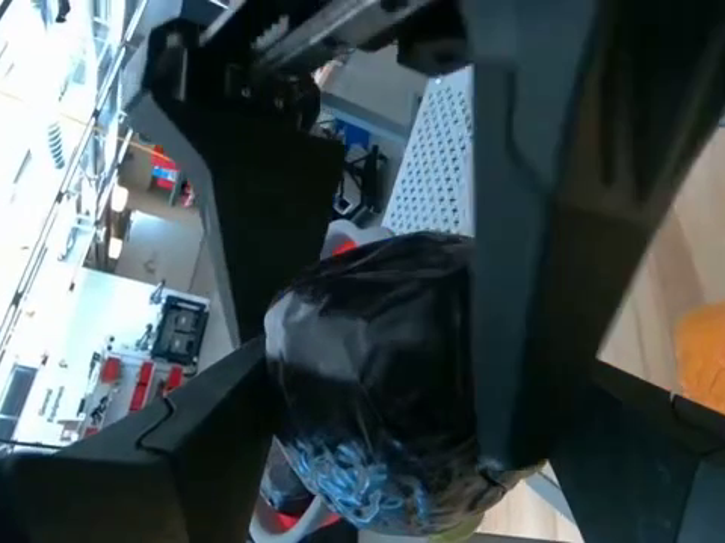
Looking at this photo, what's the depth of the point at <15, 42>? Answer in cm.
Answer:
394.9 cm
From the camera, how far is the dark purple fruit at <379, 362>? Answer in cm.
Answer:
7.8 cm
Range to the point at <257, 190>? Answer in cm.
Answer:
13.2 cm
Guess how far the point at <479, 359> is from the lens. Answer in cm.
Answer:
6.5 cm
Let me know the depth of the point at <11, 389>. Answer in cm.
Answer:
388.7 cm
